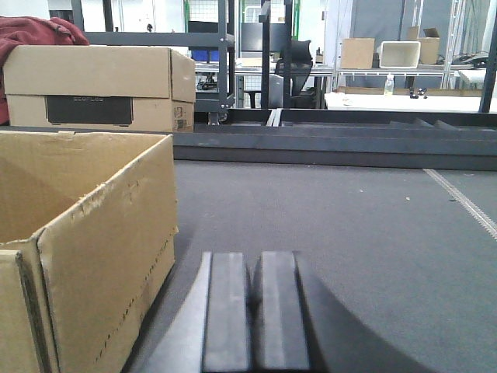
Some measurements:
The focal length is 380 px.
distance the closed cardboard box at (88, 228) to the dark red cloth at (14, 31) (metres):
1.026
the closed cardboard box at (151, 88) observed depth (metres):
1.030
